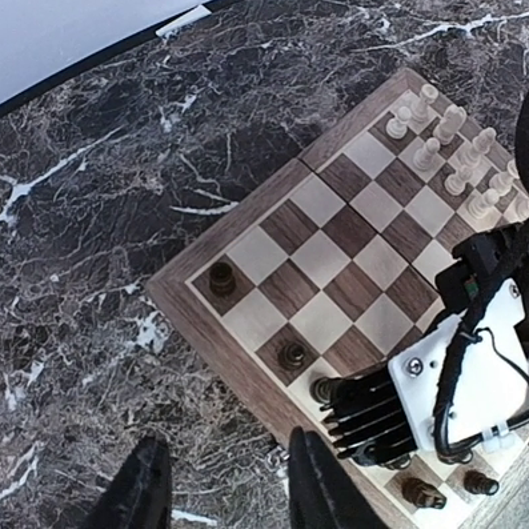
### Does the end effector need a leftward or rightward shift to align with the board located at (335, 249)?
Right.

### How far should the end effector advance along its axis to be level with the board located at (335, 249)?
~20.3 centimeters.

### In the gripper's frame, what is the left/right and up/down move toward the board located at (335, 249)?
Right by 7.4 centimeters, down by 6.0 centimeters.

